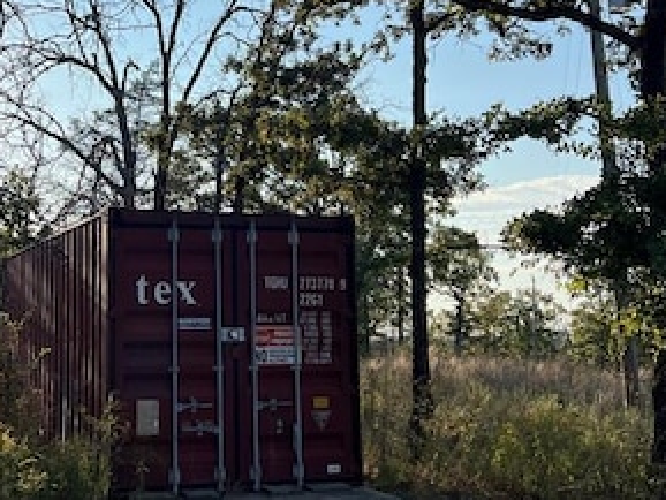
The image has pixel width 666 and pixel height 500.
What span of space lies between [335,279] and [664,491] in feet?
11.0

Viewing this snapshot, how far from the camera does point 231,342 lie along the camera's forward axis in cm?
940

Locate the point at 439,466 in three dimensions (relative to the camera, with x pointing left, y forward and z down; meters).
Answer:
(-1.01, 10.54, 2.14)

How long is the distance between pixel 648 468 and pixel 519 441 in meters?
1.16

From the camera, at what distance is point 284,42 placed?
1550 cm

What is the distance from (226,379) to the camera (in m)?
9.37

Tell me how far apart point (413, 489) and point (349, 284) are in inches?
81.6

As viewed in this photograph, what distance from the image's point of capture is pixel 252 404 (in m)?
9.45

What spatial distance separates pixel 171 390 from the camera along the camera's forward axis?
9.09m

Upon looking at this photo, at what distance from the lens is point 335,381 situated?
9.89 m

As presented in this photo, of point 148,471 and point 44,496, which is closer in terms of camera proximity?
point 44,496

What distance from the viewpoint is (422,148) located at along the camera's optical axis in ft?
34.9

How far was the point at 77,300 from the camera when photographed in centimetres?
990

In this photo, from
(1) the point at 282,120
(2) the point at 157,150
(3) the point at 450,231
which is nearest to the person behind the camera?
(1) the point at 282,120

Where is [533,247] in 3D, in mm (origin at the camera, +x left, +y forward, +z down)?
(-1742, 9375, -35)

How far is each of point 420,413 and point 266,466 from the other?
242 cm

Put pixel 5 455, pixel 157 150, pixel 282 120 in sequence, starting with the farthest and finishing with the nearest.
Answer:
pixel 157 150
pixel 282 120
pixel 5 455

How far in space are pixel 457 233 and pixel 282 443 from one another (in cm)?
643

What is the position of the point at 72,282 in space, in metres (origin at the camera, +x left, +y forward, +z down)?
(2.64, 10.07, 0.34)

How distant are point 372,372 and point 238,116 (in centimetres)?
639

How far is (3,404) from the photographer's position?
11250mm

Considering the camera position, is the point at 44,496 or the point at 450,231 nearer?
the point at 44,496

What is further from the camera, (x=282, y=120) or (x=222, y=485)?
(x=282, y=120)
